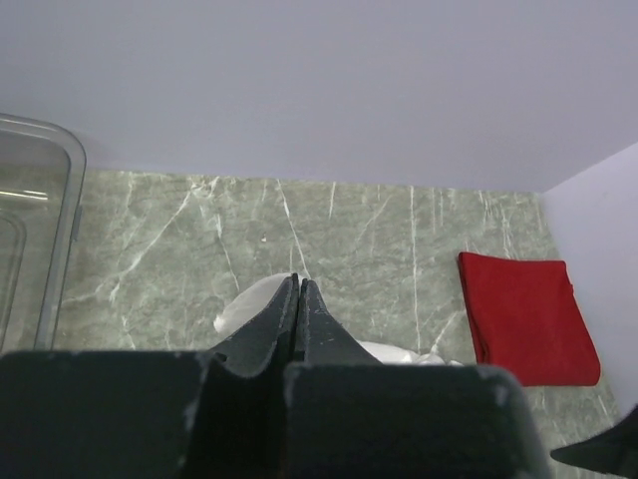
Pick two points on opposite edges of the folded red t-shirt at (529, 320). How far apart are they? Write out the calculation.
Physical span: about 20.0 cm
Endpoints: (518, 260), (542, 385)
Apparent span = sqrt((542 - 518)^2 + (385 - 260)^2) = 127 px
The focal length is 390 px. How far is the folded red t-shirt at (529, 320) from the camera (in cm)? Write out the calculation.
Distance from the camera = focal length * physical span / apparent span = 390 * 20.0 / 127 = 61.4 cm
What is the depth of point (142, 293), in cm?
43.5
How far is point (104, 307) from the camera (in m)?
0.41
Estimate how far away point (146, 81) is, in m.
0.36
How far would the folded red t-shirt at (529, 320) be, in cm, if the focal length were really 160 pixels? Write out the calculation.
Distance from the camera = focal length * physical span / apparent span = 160 * 20.0 / 127 = 25.2 cm
